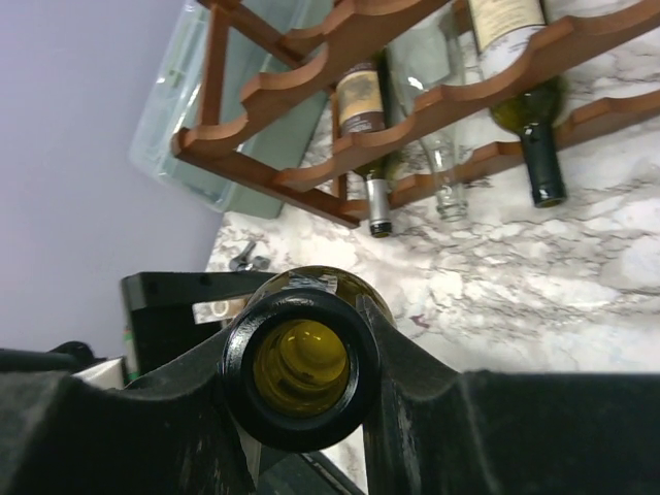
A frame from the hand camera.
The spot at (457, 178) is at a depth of 0.433m.
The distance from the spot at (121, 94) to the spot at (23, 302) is 0.396m.
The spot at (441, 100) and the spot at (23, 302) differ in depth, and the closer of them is the spot at (441, 100).
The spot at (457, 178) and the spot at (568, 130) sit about 0.111m from each other.
